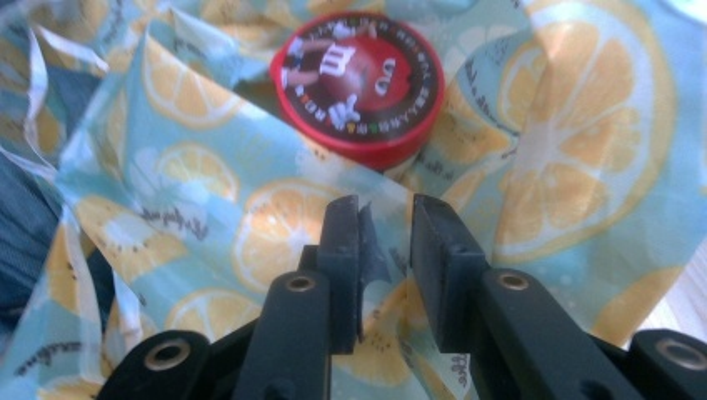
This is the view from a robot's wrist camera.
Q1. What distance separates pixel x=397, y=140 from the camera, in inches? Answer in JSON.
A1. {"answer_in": 5.0}

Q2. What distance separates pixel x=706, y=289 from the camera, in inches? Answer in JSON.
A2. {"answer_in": 7.7}

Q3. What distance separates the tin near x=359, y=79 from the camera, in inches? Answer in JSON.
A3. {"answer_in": 5.1}

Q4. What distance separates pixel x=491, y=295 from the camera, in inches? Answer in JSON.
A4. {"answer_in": 2.6}

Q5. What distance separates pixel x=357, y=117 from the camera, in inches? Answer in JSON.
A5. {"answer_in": 5.0}

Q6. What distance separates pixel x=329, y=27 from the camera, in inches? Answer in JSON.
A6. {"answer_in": 5.5}

